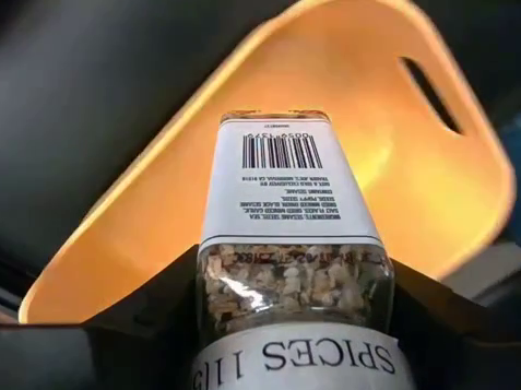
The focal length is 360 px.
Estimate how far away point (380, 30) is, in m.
0.14
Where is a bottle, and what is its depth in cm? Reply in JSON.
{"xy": [295, 268], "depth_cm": 7.2}
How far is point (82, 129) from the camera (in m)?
0.20
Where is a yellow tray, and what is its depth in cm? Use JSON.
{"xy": [317, 60], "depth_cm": 18.7}
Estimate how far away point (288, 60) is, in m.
0.19
